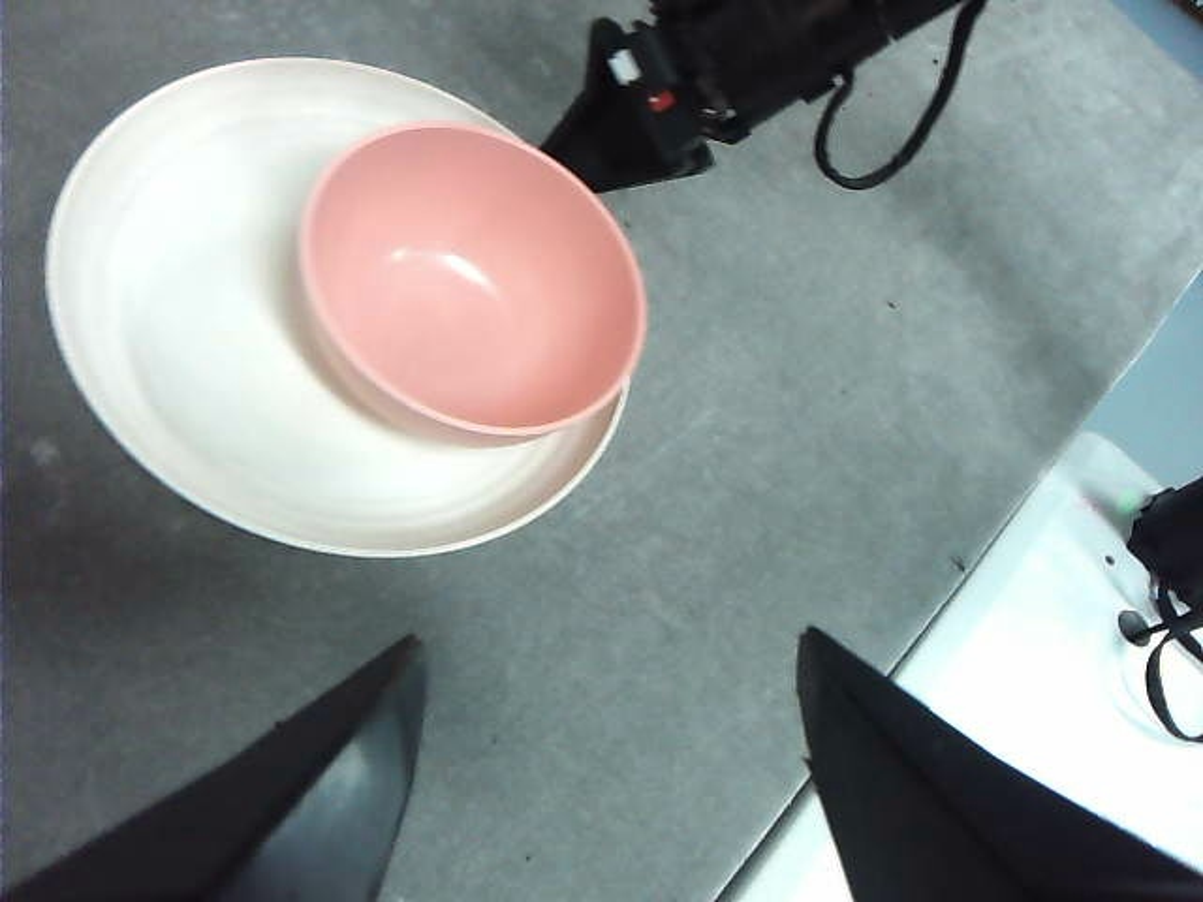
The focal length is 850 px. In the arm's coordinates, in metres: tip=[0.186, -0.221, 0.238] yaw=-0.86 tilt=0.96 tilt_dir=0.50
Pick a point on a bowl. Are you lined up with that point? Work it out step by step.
Bowl: pixel (472, 282)
Where the gripper would land if it went straight down: (446, 859)
Error right in the image ≈ -0.018 m (measured parallel to the ground, though from here the point appears right of the landing spot)
Error up in the image ≈ 0.211 m
Image right, in the arm's axes = (cos(yaw), sin(yaw)) = (cos(-0.86), sin(-0.86)) = (0.652, -0.758)
Image up, in the arm's axes = (-sin(yaw), cos(yaw)) = (0.758, 0.652)
Move = error right · image right + error up · image up = -0.018 · (0.652, -0.758) + 0.211 · (0.758, 0.652) = (0.148, 0.151) m
Goal = tip + move = (0.186, -0.221) + (0.148, 0.151) = (0.334, -0.070) m
Distance to move = √(0.148² + 0.151²) = 0.211 m
Lined up (within 0.02 m)? 0.211 ≥ 0.02, so no
